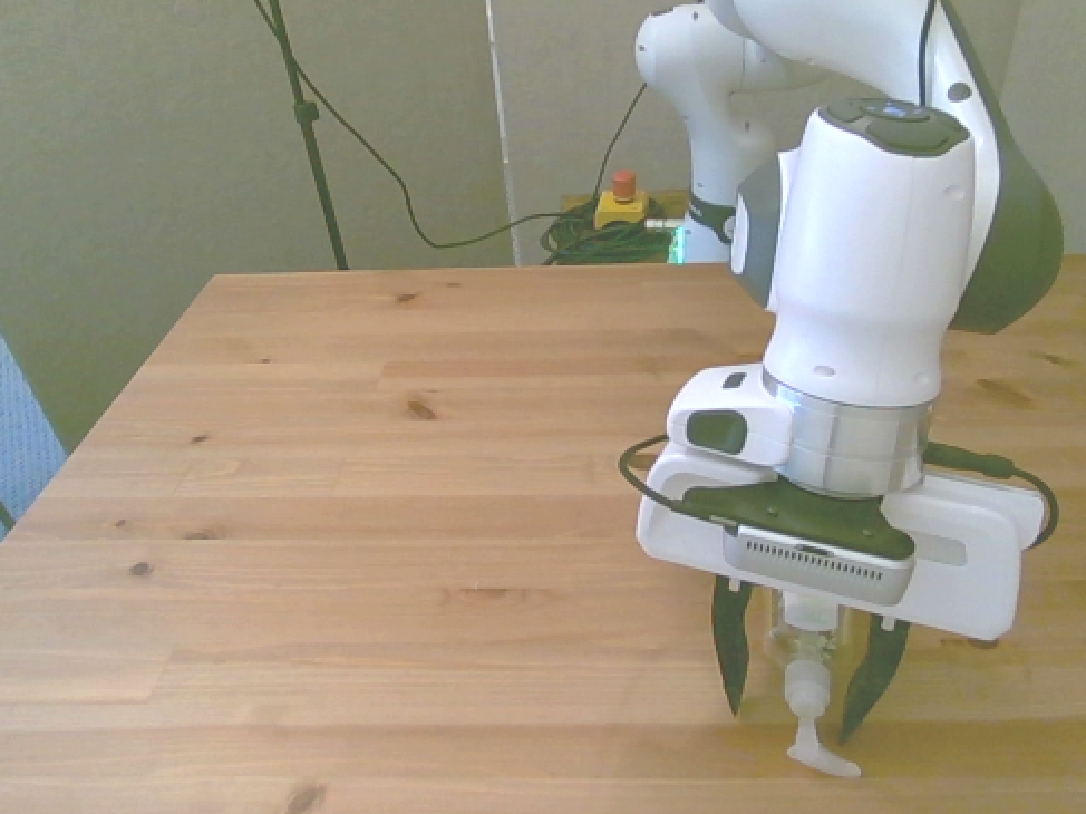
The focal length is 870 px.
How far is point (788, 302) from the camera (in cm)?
41.4
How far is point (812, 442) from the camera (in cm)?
41.5
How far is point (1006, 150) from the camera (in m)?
0.504
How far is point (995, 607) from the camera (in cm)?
43.3
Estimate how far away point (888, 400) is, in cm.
40.2
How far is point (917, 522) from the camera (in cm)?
43.5
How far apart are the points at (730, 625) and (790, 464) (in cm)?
12.7
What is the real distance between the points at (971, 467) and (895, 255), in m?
0.125
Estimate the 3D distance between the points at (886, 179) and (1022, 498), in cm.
17.8
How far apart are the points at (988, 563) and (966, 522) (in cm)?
2.3
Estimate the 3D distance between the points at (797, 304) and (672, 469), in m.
0.118
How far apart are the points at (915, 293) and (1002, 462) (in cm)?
10.8
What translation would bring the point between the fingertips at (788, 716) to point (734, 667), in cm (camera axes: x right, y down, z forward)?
-3.3, -3.3, -1.0
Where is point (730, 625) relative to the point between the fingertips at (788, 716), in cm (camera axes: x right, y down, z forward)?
-3.7, -6.0, -1.7
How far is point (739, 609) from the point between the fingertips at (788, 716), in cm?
8.1
